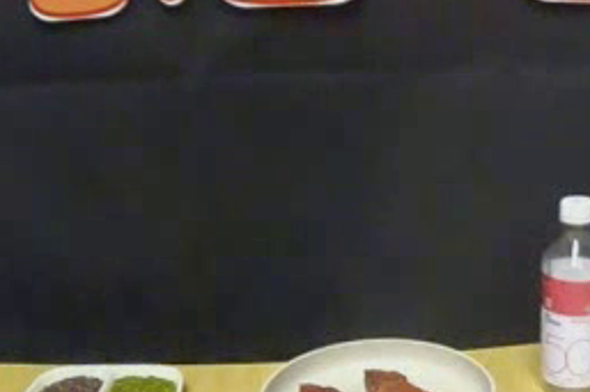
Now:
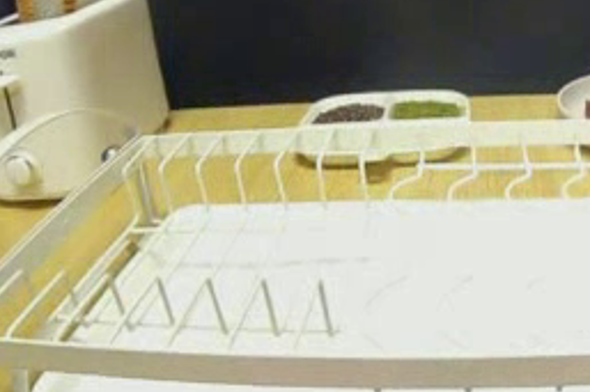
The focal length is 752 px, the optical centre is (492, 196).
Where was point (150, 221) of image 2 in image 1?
out of view
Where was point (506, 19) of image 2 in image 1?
[235, 271]
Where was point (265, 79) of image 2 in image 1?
[12, 324]
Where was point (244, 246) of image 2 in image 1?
out of view
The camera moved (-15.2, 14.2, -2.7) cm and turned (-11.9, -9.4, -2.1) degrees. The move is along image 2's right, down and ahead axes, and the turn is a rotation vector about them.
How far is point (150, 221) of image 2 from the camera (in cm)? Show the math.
In image 1: out of view, so can't triangulate
Estimated depth ≈ 46.1 cm
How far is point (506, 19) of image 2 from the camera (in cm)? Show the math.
In image 1: (235, 271)
Lens distortion: too large to triangulate
Estimated depth ≈ 78.3 cm
